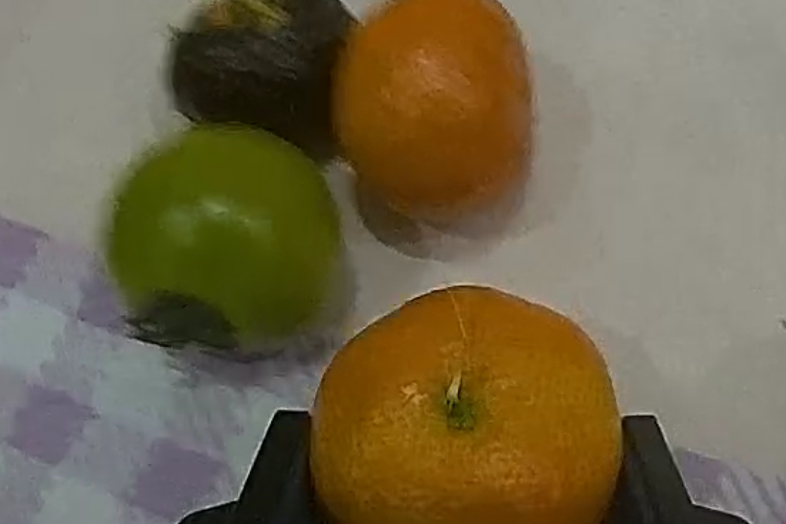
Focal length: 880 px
[request] the green fruit located at (x=223, y=224), width
(Unit: cm)
[reply] 3.9
[request] Guess how far the green fruit located at (x=223, y=224) is from the lens. (Unit: cm)
[reply] 13.3
